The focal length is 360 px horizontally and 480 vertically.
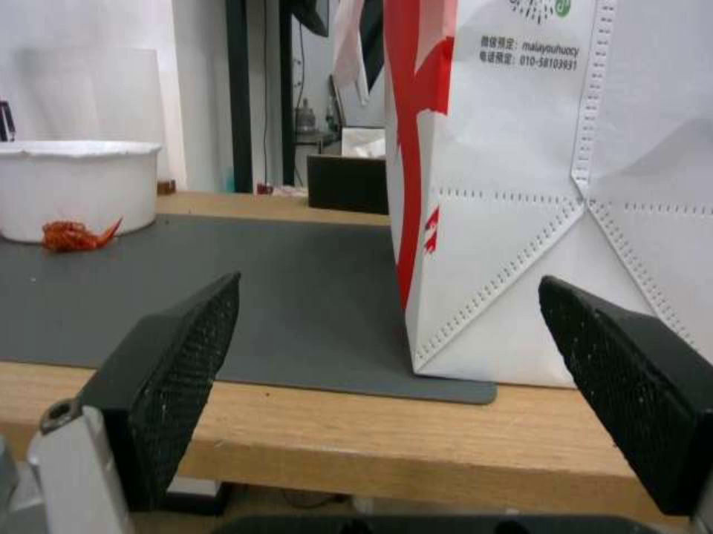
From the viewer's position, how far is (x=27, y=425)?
207mm

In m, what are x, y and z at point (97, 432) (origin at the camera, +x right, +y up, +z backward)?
(-0.046, -0.022, -0.064)

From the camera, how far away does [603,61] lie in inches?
7.91

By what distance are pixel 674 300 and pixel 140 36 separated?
96.5cm

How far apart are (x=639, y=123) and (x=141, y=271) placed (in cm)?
45.4

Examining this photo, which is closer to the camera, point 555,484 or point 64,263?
point 555,484

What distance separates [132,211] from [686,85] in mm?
601

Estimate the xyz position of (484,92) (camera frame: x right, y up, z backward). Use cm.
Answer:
(7.2, 7.6, -20.6)

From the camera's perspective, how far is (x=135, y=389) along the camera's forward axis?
0.070 m

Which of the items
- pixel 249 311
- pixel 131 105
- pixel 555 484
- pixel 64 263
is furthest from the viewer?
pixel 131 105

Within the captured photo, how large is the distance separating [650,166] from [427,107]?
0.131m

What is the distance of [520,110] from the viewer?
0.682ft

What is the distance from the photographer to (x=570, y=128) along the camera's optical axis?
20.9cm

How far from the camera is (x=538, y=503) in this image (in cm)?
18.1

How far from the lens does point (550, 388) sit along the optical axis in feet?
0.781

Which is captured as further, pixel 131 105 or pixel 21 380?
pixel 131 105

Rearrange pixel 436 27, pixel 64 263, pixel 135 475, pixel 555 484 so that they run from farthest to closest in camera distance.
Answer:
1. pixel 64 263
2. pixel 436 27
3. pixel 555 484
4. pixel 135 475

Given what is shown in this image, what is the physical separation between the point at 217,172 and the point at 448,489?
3.231 feet

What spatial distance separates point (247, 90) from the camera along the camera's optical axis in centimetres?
94.9

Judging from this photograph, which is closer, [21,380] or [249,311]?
[21,380]

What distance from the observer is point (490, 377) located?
0.784 ft

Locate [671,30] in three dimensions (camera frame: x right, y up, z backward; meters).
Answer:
(0.168, 0.096, -0.194)

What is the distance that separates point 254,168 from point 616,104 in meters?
1.026
